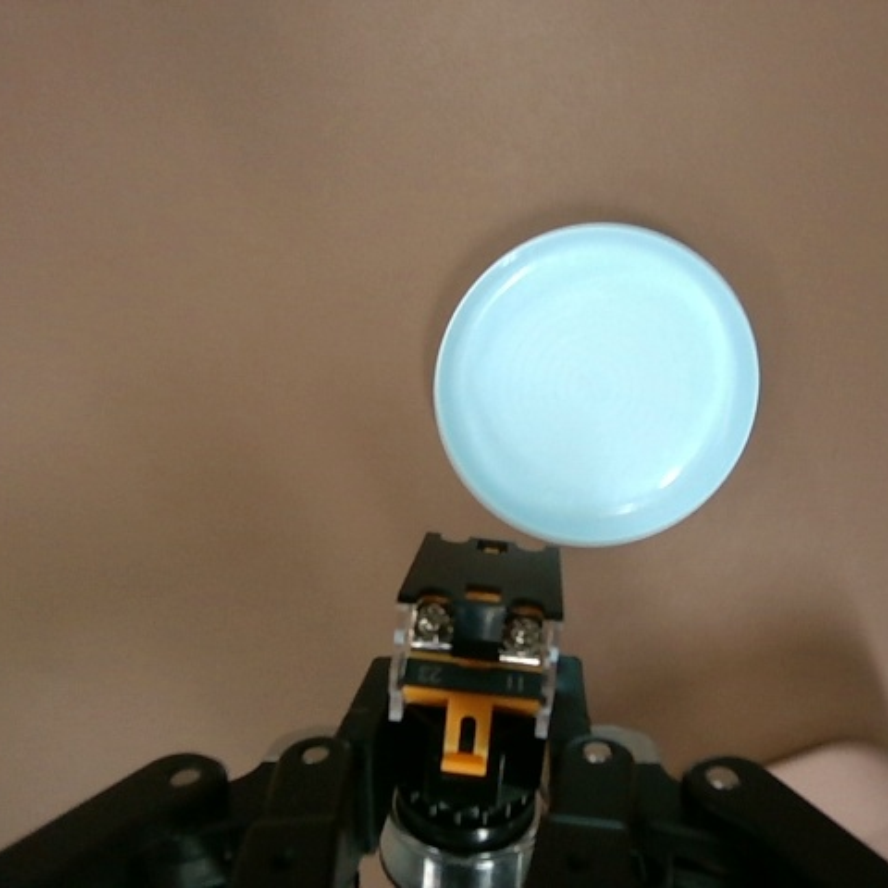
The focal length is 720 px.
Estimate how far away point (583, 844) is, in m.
0.089
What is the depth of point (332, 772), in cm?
11.2
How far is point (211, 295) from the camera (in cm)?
41.3
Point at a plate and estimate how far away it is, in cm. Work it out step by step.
Location: (596, 370)
Opposite edges: (435, 384), (757, 384)
Apparent span = 757 - 435 = 322 px
Real span ≈ 18.5 cm
Depth = focal length · real span / apparent span = 720 · 18.5 / 322 = 41.4 cm
